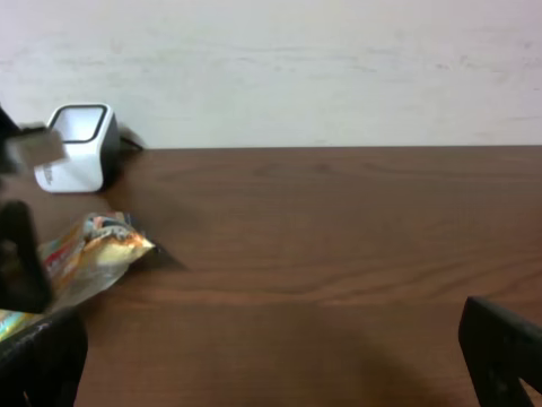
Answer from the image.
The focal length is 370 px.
Given the surface at (x=419, y=157) and the surface at (x=123, y=248), return the one closer to the camera. Use a full sentence.
=> From the camera's viewpoint, the closer of the surface at (x=419, y=157) and the surface at (x=123, y=248) is the surface at (x=123, y=248).
ok so the surface at (x=316, y=334) and the surface at (x=395, y=40), which one is further away from the camera in this shot
Use a full sentence.
=> As for the surface at (x=316, y=334) and the surface at (x=395, y=40), the farther away is the surface at (x=395, y=40).
Is the separation between the surface at (x=169, y=362) and the camera under 20 centimetres? Write 1 for yes and 0 for no.
=> 0
Is it the surface at (x=438, y=242) or the surface at (x=343, y=53) that's closer to the camera? Use a full sentence.
=> Measured from the camera, the closer of the surface at (x=438, y=242) and the surface at (x=343, y=53) is the surface at (x=438, y=242).
Find the distance between the surface at (x=419, y=157) and the surface at (x=438, y=242). Use centimetres. Use a full sentence.
=> From the surface at (x=419, y=157) to the surface at (x=438, y=242) it is 22.1 centimetres.
